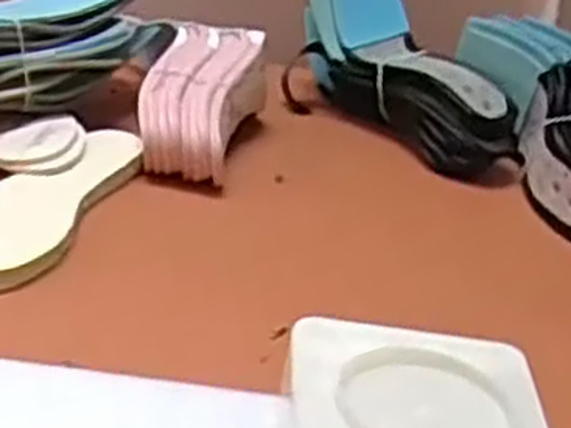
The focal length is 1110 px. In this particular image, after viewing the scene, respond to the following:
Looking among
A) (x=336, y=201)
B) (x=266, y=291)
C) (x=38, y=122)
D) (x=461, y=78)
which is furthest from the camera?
(x=461, y=78)

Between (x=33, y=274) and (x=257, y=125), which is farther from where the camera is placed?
(x=257, y=125)

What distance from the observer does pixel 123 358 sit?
61.3 cm

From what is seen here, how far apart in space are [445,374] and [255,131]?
1.681 feet

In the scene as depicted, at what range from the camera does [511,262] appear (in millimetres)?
757

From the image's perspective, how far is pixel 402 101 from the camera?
0.92m

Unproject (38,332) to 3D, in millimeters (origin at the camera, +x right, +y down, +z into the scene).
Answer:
(-142, 68, 623)

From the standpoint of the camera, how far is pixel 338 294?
2.103 feet

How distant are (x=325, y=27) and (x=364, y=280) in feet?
1.18

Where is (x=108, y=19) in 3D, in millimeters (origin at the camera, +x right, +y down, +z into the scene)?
(-142, -156, 878)

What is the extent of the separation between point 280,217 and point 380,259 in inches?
2.97

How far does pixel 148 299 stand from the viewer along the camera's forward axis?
25.39 inches

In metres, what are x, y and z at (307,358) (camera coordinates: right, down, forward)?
(0.009, 0.058, 0.442)

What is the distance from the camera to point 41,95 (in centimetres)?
84.8

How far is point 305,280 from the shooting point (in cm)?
64.6

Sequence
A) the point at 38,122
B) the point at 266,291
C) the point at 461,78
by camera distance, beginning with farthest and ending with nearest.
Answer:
the point at 461,78, the point at 38,122, the point at 266,291

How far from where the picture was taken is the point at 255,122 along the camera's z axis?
0.94 meters

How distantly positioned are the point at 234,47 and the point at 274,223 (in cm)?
23.9

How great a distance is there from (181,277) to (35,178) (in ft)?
0.58

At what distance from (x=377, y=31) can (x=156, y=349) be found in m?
0.46

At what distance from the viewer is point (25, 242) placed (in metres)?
0.70

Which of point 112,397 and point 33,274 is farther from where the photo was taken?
point 33,274

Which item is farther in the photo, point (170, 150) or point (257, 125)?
point (257, 125)
